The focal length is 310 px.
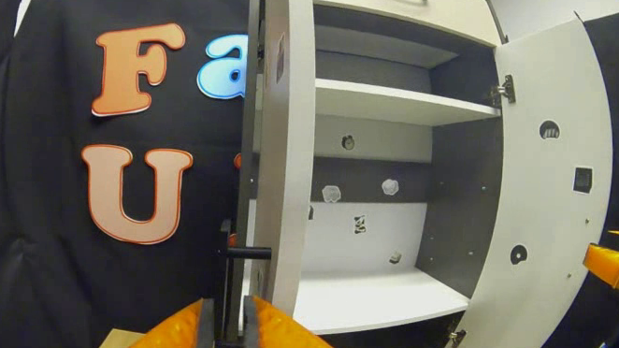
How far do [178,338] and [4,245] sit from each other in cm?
84.6

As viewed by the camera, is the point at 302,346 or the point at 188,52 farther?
the point at 188,52

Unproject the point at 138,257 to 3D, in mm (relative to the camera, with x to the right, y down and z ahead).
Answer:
(-376, 227, 578)

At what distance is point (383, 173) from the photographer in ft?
1.876

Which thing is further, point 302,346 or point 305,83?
point 305,83

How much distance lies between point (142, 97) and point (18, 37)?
0.470 metres

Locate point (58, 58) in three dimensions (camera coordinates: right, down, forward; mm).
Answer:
(-591, -330, 486)

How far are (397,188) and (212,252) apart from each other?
0.416 m

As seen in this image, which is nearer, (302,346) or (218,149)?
(302,346)

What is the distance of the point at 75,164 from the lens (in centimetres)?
53.2

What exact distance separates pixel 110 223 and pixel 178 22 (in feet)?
1.817

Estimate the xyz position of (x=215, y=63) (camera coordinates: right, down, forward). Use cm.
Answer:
(-18.7, -26.7, 56.7)

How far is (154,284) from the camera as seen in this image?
0.591 meters

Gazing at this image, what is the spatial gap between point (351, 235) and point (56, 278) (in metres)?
0.752

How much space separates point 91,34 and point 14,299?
2.817 ft

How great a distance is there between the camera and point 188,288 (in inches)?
23.86

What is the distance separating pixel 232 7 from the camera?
0.582m

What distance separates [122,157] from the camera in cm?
54.7

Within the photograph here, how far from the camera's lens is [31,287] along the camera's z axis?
50.3 cm

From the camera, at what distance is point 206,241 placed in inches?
23.68

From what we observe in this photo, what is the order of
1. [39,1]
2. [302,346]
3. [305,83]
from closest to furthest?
[302,346] → [305,83] → [39,1]

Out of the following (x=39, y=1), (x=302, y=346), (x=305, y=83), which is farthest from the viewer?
(x=39, y=1)

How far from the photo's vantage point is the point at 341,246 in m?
0.567
